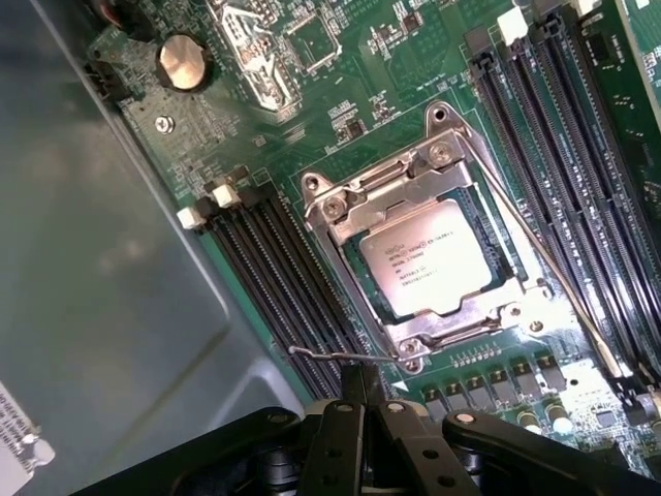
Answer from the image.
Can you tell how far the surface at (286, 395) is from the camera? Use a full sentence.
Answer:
Along the camera's viewing axis, the surface at (286, 395) is 8.2 inches out.
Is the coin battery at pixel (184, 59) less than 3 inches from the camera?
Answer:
nope
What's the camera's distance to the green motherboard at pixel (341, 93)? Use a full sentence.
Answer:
From the lens, the green motherboard at pixel (341, 93) is about 6.1 inches away.
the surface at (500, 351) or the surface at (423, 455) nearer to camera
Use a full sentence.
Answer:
When the surface at (500, 351) and the surface at (423, 455) are compared by distance to the camera, the closer is the surface at (423, 455).
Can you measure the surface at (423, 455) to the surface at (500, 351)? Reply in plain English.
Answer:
Straight-line distance, the surface at (423, 455) to the surface at (500, 351): 4.2 inches.
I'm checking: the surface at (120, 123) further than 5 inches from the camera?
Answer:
yep
